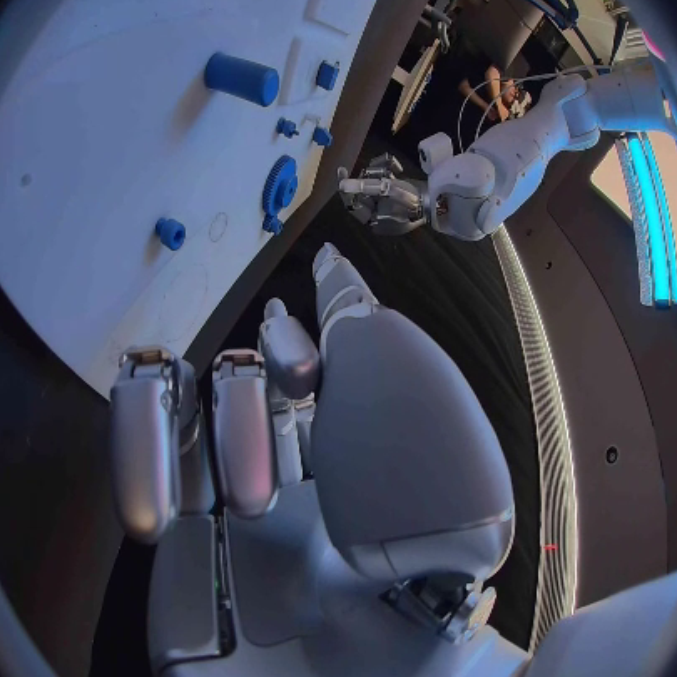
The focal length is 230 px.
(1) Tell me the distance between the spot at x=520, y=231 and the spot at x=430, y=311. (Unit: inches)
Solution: 87
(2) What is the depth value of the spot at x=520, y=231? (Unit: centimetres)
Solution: 210
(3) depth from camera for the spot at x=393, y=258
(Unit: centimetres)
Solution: 112
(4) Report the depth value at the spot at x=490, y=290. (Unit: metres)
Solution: 1.65
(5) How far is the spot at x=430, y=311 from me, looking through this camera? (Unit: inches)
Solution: 43
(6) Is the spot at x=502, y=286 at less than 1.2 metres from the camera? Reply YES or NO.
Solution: NO
